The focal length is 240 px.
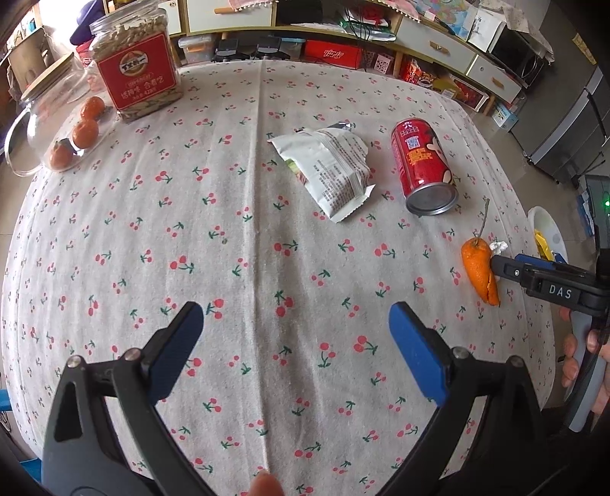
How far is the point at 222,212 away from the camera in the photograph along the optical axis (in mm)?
173

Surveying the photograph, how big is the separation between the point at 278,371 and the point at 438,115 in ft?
1.29

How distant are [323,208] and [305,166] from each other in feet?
0.13

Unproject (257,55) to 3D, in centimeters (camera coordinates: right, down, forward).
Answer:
(-16.1, -77.8, 76.0)

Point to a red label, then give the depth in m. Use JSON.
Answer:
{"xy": [137, 73], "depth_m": 0.162}

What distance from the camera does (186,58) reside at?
795 millimetres

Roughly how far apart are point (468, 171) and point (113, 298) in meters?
0.40

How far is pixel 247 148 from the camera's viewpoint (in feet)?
0.65

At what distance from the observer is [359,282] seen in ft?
0.55

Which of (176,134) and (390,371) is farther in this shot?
(176,134)

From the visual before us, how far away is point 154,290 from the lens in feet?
0.47

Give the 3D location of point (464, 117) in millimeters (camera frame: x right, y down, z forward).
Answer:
(321, -232, 311)

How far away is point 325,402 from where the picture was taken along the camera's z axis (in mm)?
130

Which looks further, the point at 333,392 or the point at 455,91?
the point at 455,91

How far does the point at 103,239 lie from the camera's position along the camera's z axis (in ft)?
0.50

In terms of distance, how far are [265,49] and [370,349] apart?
1071 mm

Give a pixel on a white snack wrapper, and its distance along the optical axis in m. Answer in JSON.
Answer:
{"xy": [332, 172], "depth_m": 0.187}

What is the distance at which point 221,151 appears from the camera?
197 mm

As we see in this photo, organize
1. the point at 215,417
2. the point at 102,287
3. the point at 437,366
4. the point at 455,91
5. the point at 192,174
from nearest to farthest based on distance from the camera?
the point at 437,366 → the point at 215,417 → the point at 102,287 → the point at 192,174 → the point at 455,91
